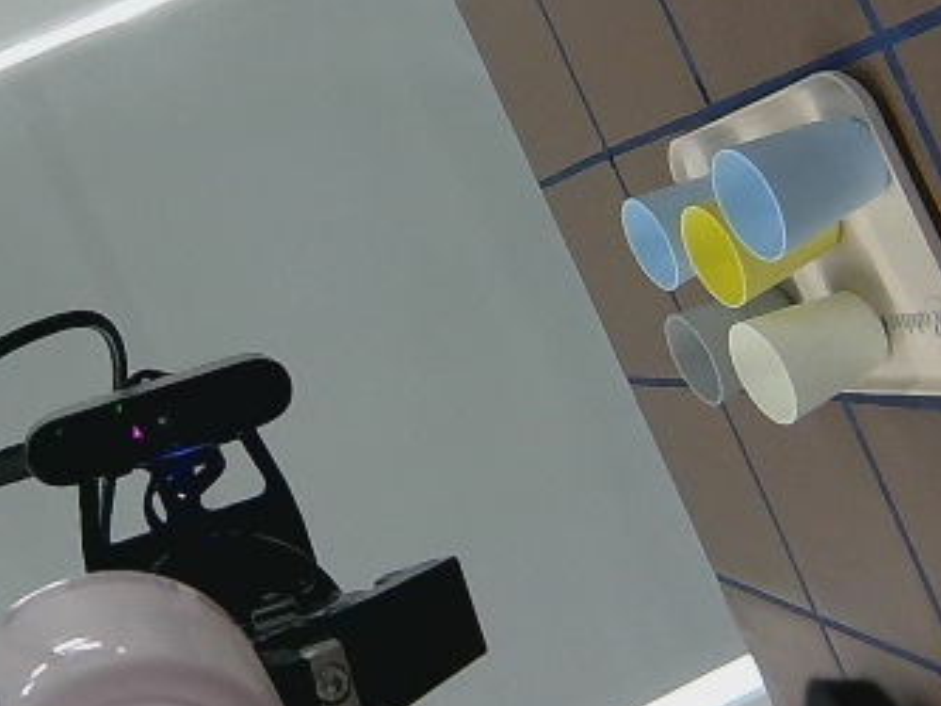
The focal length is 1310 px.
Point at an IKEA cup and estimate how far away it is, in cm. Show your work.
Location: (789, 184)
Endpoints: (723, 213), (884, 159)
Size in the image = √((884 - 723)² + (213 - 159)²) = 170 px
True size ≈ 10.2 cm
Depth = focal length · true size / size in the image = 1310 · 10.2 / 170 = 78.6 cm
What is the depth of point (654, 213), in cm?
97.4
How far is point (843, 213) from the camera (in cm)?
80.7
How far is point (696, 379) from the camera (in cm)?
104.3
